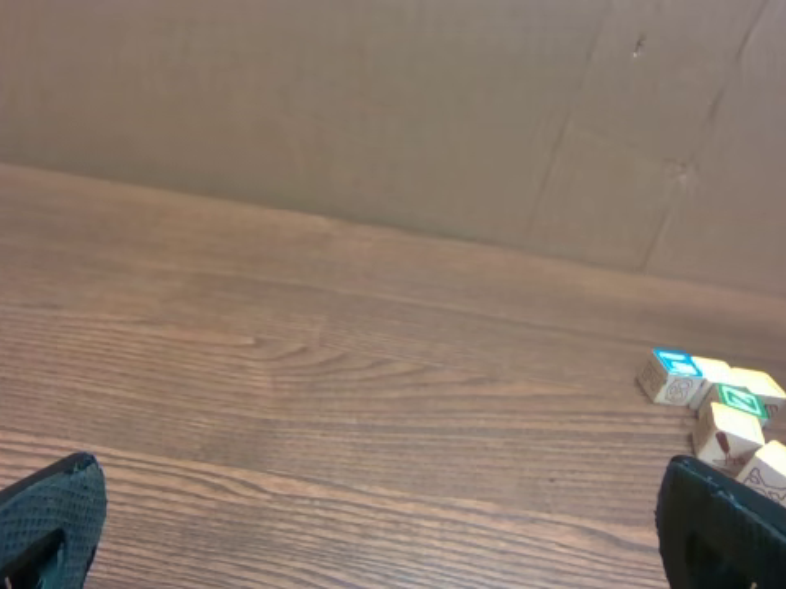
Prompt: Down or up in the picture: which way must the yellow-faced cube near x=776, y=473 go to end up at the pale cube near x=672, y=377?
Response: up

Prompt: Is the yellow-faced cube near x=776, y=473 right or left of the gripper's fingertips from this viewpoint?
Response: right

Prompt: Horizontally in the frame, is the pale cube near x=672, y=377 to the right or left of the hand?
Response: right

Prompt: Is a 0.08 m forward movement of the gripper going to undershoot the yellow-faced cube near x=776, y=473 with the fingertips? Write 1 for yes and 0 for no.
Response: 1

